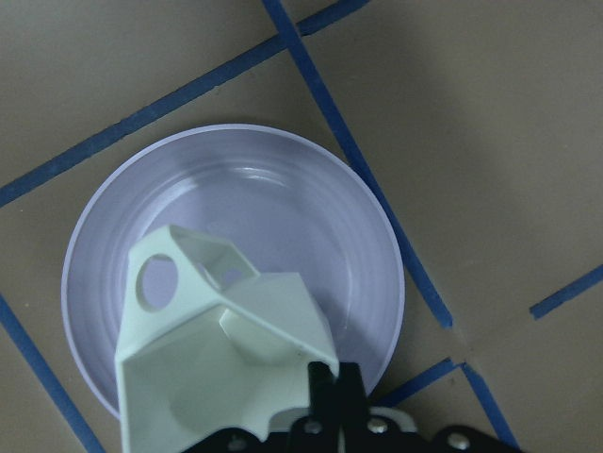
> What's the as-the-crow-flies distance from pixel (x=568, y=271) to the plate at (x=312, y=217)? Reply in plain English.
Just about 18.3 centimetres.
> What's the as-the-crow-flies distance from the cup at (x=226, y=344) to pixel (x=325, y=245)? Reply in plain English.
Just about 9.0 centimetres.
> What's the as-the-crow-flies distance from pixel (x=250, y=75) to pixel (x=62, y=124)? Reply in plain English.
Just about 11.7 centimetres.
